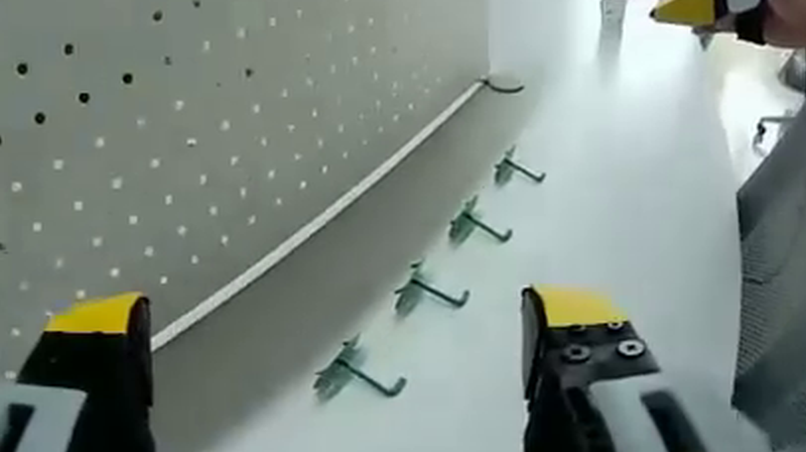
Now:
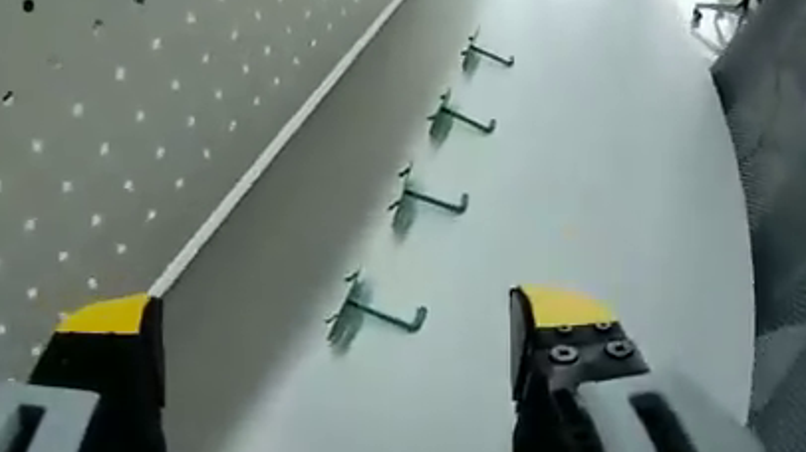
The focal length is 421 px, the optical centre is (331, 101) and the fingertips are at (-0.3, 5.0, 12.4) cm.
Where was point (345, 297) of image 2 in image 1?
[336, 357]
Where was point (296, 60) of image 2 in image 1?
[343, 156]
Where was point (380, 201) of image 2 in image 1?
[389, 285]
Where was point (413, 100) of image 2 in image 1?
[444, 201]
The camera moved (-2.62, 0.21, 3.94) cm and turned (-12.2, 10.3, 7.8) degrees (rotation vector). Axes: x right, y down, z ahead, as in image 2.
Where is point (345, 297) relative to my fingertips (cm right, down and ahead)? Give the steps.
Same point in image 1: (336, 357)
Lens distortion: too large to triangulate
Depth ≈ 20.6 cm
Right of the camera ≈ 0.7 cm
Down from the camera ≈ 10.4 cm
Offset = (right, down, depth) - fingertips = (0.7, 10.4, 20.6) - (-0.3, 5.0, 12.4) = (1.0, 5.4, 8.2) cm
Between the fingers? no
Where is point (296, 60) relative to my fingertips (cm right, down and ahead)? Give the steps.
Same point in image 1: (343, 156)
Lens distortion: small
Corrected for the turn = (343, 156) rotated by (12.2, -10.3, -7.8) degrees = (268, 69)
Parallax in x = 268 - 296 = -28 px
Pixels from centre = 268 - 331 = -63 px
Depth = (focal length * move right - pixels from centre * move ahead) / parallax = (421 * (-2.62) - (-63) * 3.94) / (-28) = (-1103.02 - (-248.22)) / (-28) = -854.8 / (-28) = 30.5 cm
Right of the camera = (x - centre x) * depth / focal length = (296 - 331) * 30.5 / 421 = -2.5 cm
Down from the camera = (y - centre y) * depth / focal length = (60 - 101) * 30.5 / 421 = -3.0 cm
Offset = (right, down, depth) - fingertips = (-2.5, -3.0, 30.5) - (-0.3, 5.0, 12.4) = (-2.2, -8.0, 18.1) cm
Between the fingers? no
